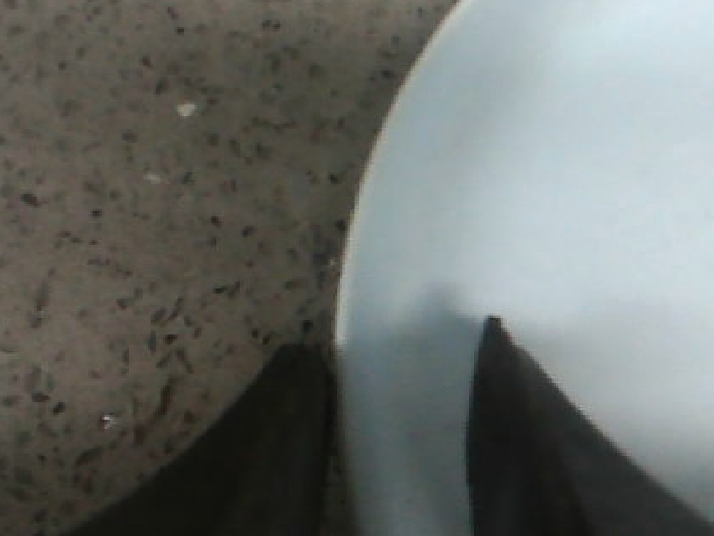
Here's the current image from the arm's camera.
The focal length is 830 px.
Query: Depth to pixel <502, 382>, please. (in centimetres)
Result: 11.5 cm
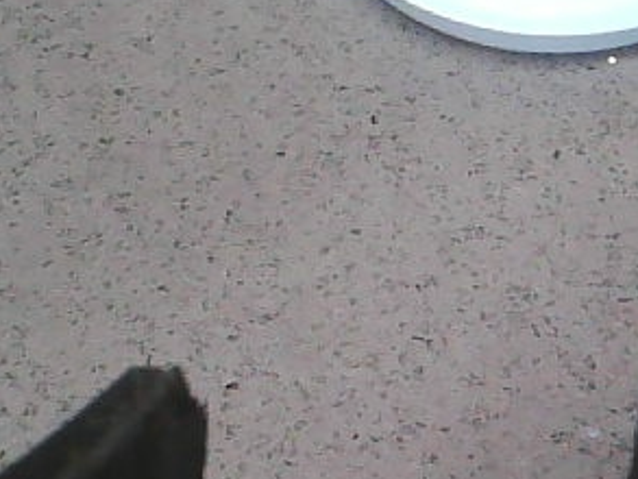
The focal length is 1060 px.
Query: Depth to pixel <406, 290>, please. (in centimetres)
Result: 31.9 cm
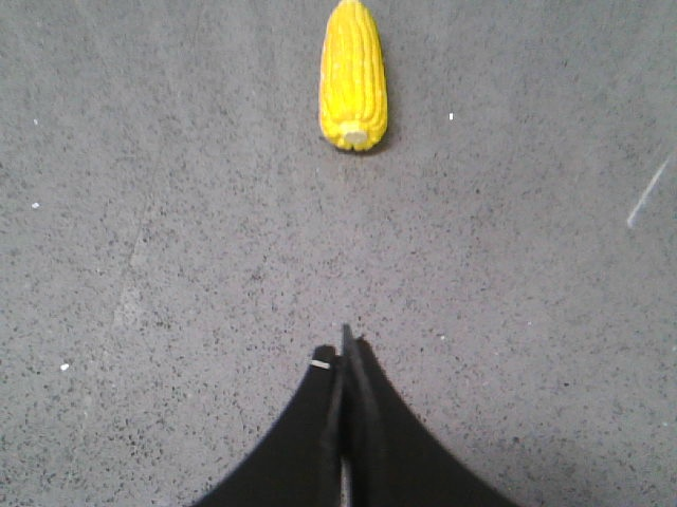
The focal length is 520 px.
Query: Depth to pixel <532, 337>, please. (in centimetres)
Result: 31.0 cm
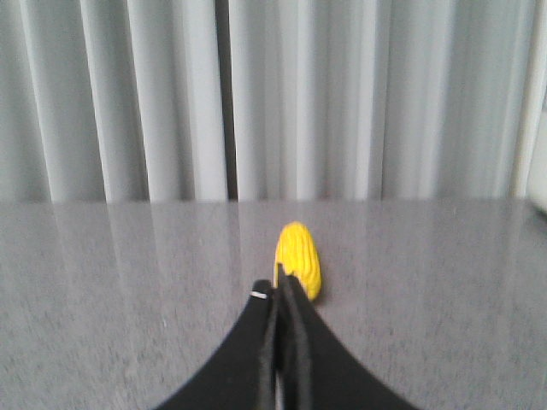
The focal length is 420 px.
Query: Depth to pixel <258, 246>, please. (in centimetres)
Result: 59.9 cm
